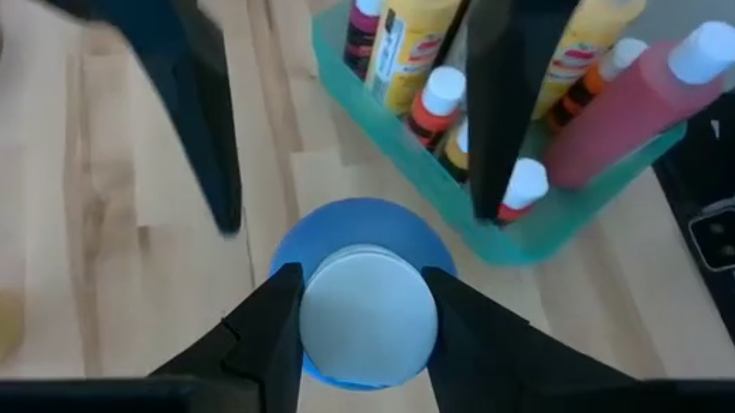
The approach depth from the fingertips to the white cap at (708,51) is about 16.7cm.
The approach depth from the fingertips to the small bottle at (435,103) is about 22.4cm.
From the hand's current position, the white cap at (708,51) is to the right.
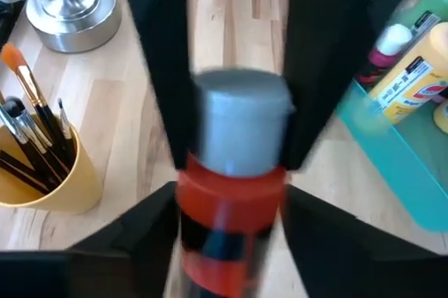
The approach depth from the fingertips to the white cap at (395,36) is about 22.2cm.
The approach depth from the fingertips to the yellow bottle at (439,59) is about 16.0cm.
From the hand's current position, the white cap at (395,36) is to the right.
